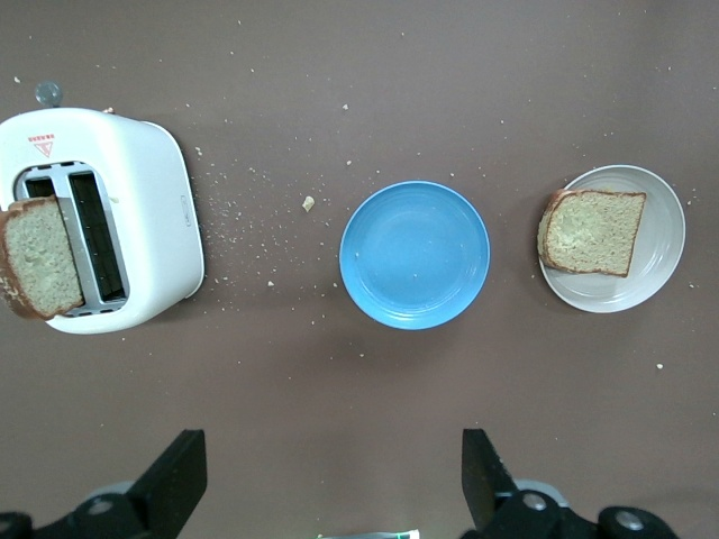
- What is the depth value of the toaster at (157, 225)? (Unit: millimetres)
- approx. 456 mm
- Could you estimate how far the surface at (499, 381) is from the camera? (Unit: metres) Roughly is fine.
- approx. 0.64 m
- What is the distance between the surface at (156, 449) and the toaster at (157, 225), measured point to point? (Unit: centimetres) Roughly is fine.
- approx. 38 cm
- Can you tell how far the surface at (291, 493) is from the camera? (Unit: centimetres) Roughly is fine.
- approx. 67 cm
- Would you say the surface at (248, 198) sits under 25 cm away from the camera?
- no
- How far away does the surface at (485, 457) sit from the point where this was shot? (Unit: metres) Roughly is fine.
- approx. 0.13 m
